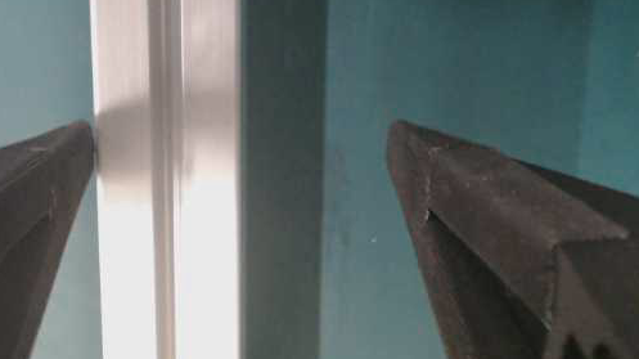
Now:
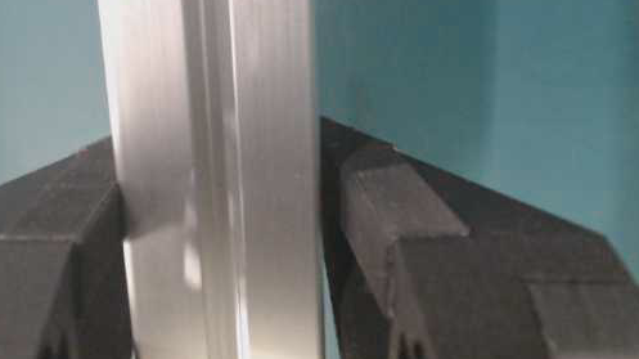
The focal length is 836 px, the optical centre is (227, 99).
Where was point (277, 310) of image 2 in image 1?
out of view
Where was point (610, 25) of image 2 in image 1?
[611, 99]
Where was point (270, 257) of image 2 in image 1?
out of view
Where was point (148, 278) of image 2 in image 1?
out of view
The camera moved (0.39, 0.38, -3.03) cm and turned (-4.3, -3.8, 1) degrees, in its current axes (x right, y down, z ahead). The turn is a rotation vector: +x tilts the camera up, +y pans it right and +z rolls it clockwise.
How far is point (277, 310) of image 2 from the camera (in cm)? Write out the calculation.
Match in image 1: out of view, so can't triangulate
Depth ≈ 12.0 cm
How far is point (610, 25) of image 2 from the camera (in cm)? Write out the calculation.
Match in image 1: (611, 99)
Lens distortion: small
Without the rotation = (611, 99) rotated by (4.3, 3.8, -1) degrees = (681, 28)
Disparity in x = 681 - 610 = 71 px
Pixels from centre = 681 - 227 = 454 px
Depth = (focal length · move right - pixels from centre · move ahead) / disparity = (836 · 0.39 - 454 · (-3.03)) / 71 = (326.04 - (-1375.62)) / 71 = 1701.66 / 71 = 24.0 cm
